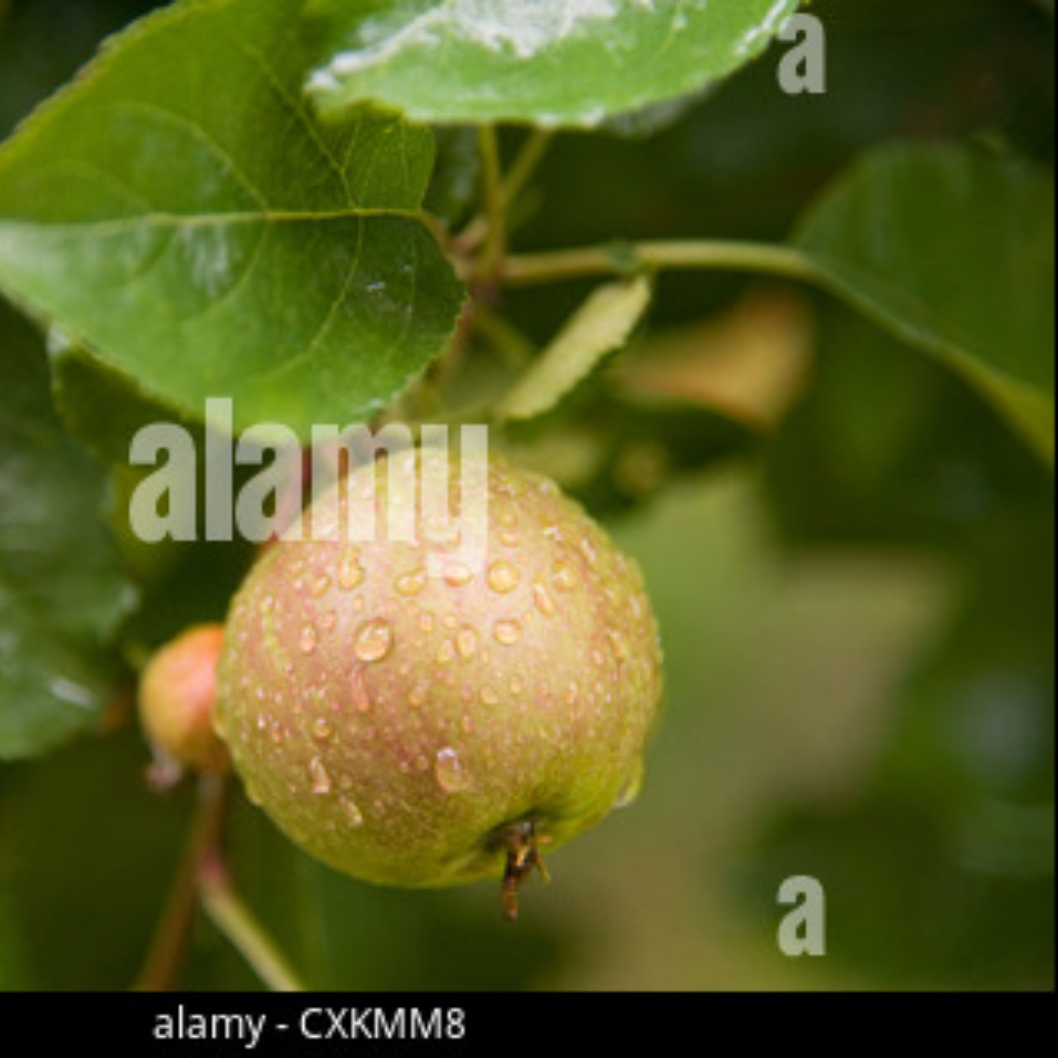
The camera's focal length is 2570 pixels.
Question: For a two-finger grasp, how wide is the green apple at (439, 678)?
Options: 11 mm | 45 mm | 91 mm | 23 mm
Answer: 45 mm

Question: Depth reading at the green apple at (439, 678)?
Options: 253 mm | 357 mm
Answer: 253 mm

